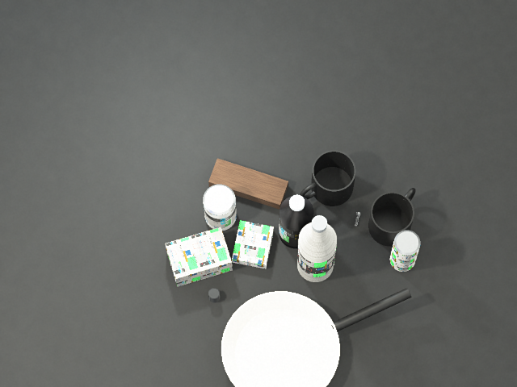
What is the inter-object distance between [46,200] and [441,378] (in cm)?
90.4

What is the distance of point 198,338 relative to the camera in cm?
354.6

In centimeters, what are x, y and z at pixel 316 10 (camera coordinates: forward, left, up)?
(376.8, -12.6, 39.9)

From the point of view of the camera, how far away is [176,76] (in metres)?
3.723

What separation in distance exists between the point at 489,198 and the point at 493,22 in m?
0.405

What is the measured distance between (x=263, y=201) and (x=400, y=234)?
315 millimetres

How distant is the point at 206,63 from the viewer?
3.732 metres

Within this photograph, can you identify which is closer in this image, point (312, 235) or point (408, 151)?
point (312, 235)

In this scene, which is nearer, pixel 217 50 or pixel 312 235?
pixel 312 235

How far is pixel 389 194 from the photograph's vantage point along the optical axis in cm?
354.5

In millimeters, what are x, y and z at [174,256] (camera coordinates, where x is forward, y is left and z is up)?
(3532, 171, -130)

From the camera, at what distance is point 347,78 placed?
371.9 centimetres

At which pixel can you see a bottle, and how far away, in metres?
(317,250), 3.386 metres

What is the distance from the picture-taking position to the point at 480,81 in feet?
12.189

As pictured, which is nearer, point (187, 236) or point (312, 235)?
point (312, 235)

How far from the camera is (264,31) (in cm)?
375.4

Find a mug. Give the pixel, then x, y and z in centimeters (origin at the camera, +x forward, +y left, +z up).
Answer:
[331, 178], at (364.6, -15.4, 3.2)

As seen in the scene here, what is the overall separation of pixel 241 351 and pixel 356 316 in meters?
0.246

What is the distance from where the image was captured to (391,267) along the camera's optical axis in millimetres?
3590
